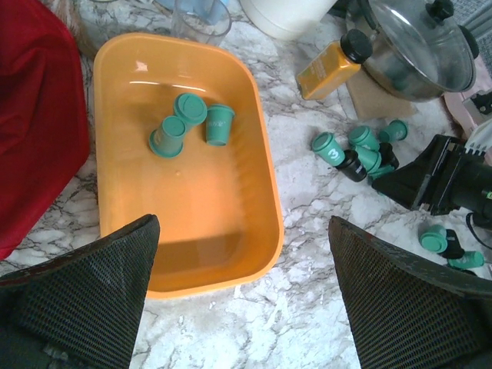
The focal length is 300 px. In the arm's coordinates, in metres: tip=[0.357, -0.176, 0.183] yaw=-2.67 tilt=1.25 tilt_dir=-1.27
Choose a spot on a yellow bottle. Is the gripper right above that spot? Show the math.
Yellow bottle: at (337, 63)
Spot straight below the gripper: (161, 254)
Gap right in the image ≈ 0.186 m
Gap up in the image ≈ 0.241 m
Image right, in the arm's axes = (cos(yaw), sin(yaw)) = (cos(-2.67), sin(-2.67)) = (-0.891, -0.454)
Image up, in the arm's axes = (-sin(yaw), cos(yaw)) = (0.454, -0.891)
Move = gap right × image right + gap up × image up = 0.186 × (-0.891, -0.454) + 0.241 × (0.454, -0.891) = (-0.056, -0.299) m
New position = tip + move = (0.357, -0.176) + (-0.056, -0.299) = (0.301, -0.475) m
Length of the move = √((-0.056)² + (-0.299)²) = 0.304 m
Lined up (within 0.02 m)? 0.304 ≥ 0.02, so no
